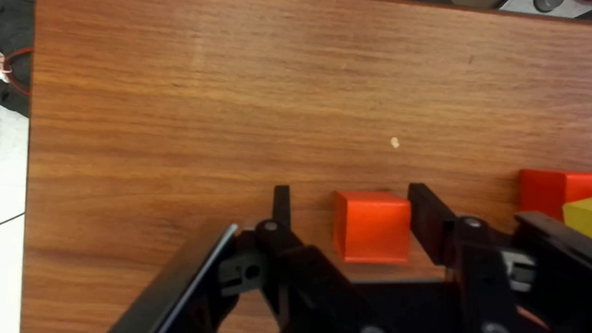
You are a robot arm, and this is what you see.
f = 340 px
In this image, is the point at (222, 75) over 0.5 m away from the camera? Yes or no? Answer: no
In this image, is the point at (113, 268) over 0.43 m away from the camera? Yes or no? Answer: no
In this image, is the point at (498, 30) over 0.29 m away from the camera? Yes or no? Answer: no
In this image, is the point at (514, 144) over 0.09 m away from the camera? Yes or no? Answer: yes
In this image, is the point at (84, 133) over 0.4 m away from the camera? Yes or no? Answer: no
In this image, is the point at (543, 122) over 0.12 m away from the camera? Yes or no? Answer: yes
